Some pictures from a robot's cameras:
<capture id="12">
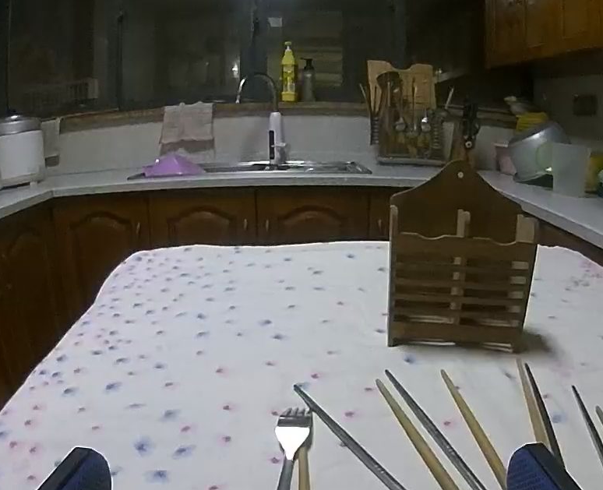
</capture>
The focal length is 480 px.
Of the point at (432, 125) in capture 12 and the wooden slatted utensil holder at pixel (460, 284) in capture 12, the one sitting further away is the point at (432, 125) in capture 12.
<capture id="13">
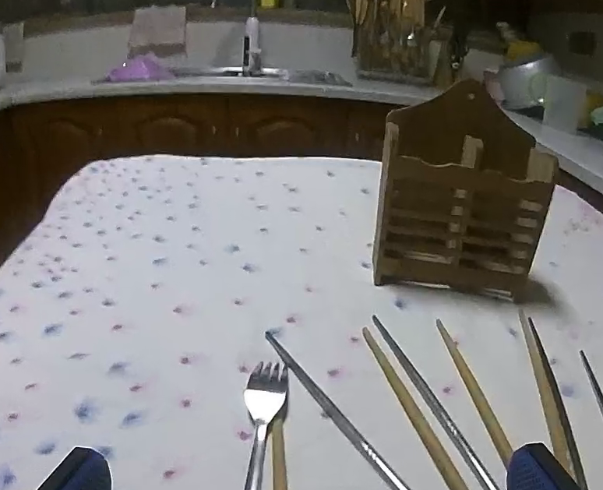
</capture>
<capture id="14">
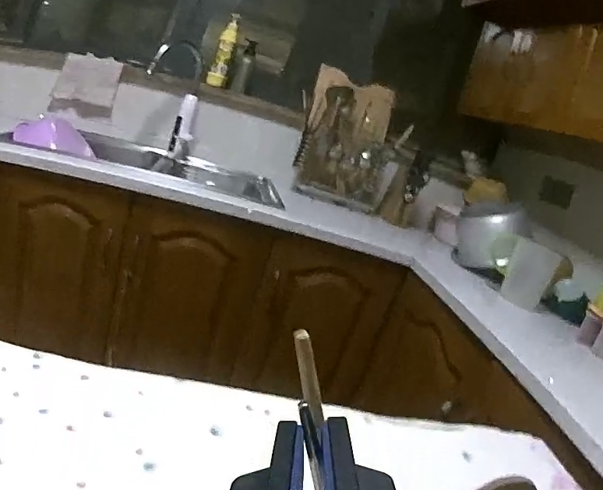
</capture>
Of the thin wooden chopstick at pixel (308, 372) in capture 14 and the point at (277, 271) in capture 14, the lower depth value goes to the thin wooden chopstick at pixel (308, 372) in capture 14.
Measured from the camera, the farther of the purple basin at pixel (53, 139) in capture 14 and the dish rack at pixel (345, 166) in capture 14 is the dish rack.
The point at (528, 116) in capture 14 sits 131.2 centimeters from the camera.
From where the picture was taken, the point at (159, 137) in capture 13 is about 137.8 centimeters away.
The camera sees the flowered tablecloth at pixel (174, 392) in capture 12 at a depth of 38.2 centimeters.
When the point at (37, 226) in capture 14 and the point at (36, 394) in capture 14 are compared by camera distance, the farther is the point at (37, 226) in capture 14.
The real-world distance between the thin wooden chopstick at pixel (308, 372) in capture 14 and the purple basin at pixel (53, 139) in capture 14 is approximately 127.2 centimeters.
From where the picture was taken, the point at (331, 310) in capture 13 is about 37.2 centimeters away.
